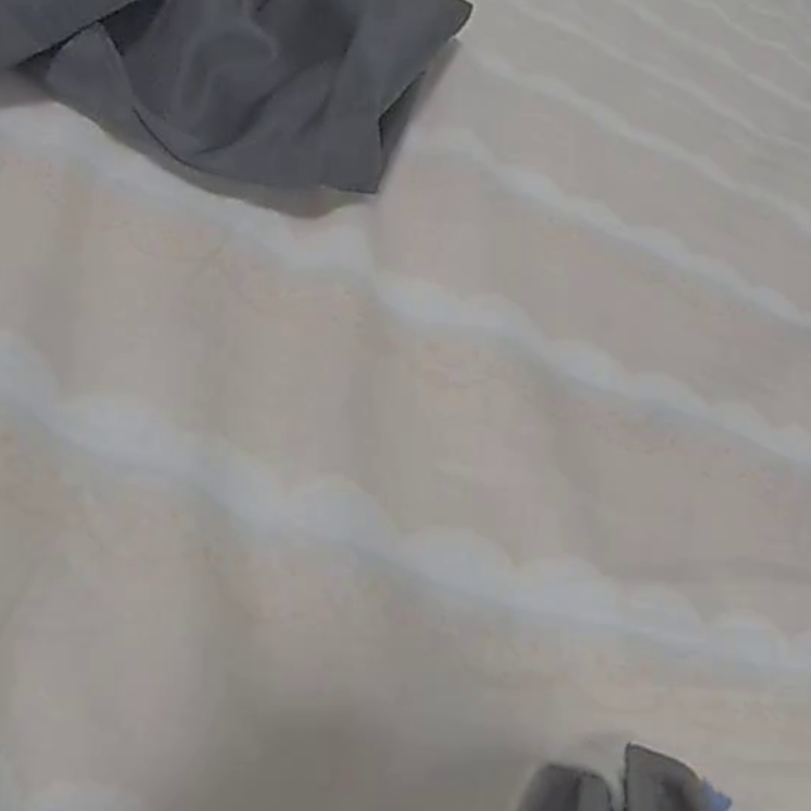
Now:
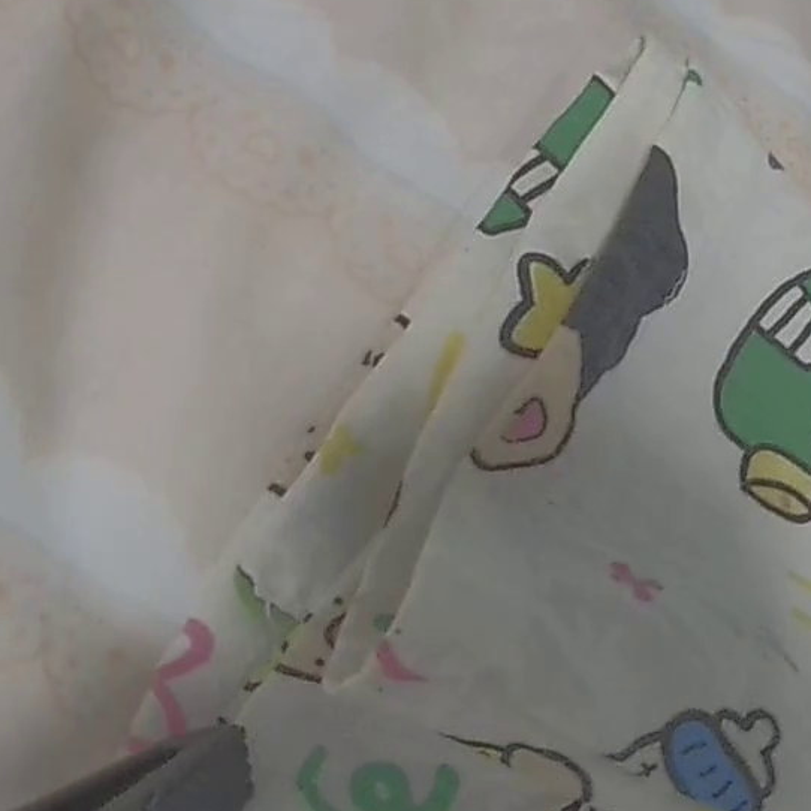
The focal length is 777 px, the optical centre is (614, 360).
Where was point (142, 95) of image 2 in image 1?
out of view
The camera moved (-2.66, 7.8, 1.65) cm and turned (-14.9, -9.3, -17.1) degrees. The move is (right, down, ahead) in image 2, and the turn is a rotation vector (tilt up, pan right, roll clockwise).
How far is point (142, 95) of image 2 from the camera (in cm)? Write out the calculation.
In image 1: out of view, so can't triangulate
Depth by eye ≈ 10.3 cm
